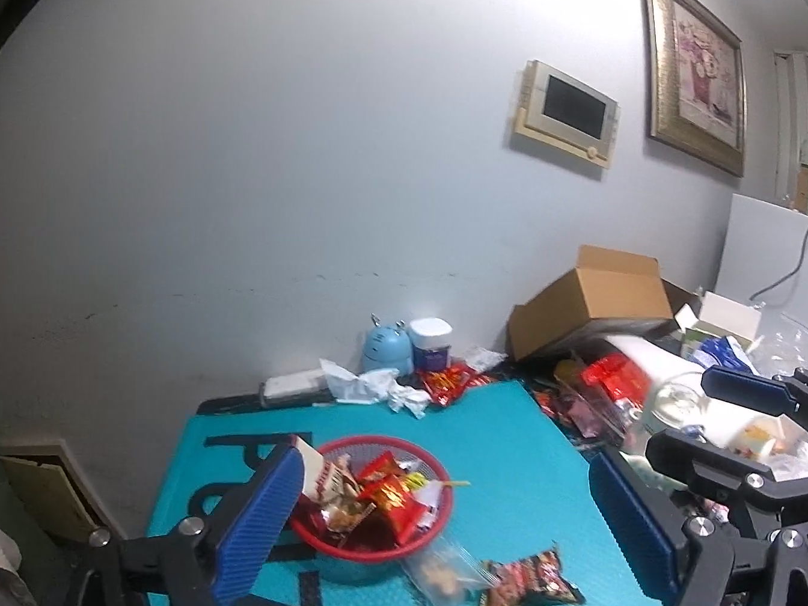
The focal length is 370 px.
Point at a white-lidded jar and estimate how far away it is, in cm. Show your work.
Position in the image: (430, 335)
Endpoints: (430, 317), (430, 371)
Size in pixels = 371 − 317 = 54 px
True size ≈ 9.6 cm
Distance from the camera = focal length × true size ÷ size in pixels = 370 × 9.6 ÷ 54 = 65.8 cm
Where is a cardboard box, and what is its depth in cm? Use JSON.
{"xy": [613, 289], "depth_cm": 56.1}
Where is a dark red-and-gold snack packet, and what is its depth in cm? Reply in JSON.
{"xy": [533, 579], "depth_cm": 27.8}
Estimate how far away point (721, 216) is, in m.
0.87
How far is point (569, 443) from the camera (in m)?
0.51
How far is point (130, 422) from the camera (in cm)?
53.6
